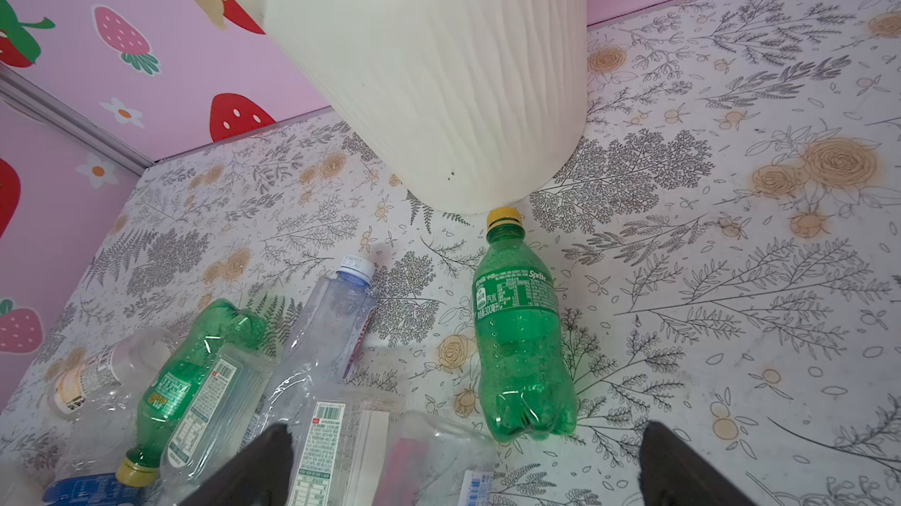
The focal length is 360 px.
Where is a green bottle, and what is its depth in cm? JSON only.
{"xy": [526, 388], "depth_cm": 21.3}
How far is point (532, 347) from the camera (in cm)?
22.7
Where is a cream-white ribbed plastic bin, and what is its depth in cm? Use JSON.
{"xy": [445, 57], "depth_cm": 21.2}
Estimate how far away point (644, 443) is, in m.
0.093
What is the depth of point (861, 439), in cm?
19.5
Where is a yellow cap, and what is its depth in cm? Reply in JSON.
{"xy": [132, 474], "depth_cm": 31.6}
